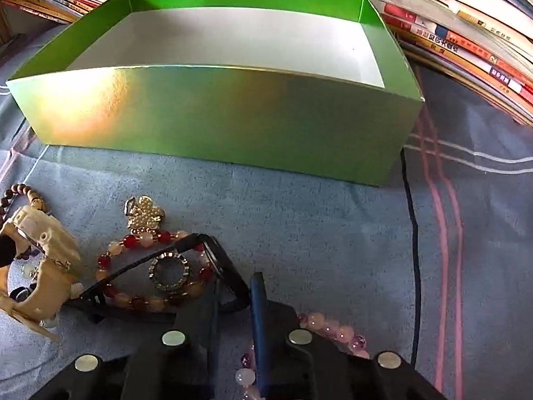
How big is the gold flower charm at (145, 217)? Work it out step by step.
Physical span: about 2.0 cm
Opposite edges: (141, 196), (148, 231)
Apparent span = sqrt((148 - 141)^2 + (231 - 196)^2) = 36 px
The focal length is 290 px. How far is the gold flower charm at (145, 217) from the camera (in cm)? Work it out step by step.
Depth = focal length * physical span / apparent span = 290 * 2.0 / 36 = 16.1 cm
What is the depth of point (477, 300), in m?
0.13
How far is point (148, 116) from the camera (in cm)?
16.5
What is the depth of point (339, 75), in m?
0.25
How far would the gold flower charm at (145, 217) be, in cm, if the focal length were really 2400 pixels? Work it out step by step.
Depth = focal length * physical span / apparent span = 2400 * 2.0 / 36 = 133.3 cm
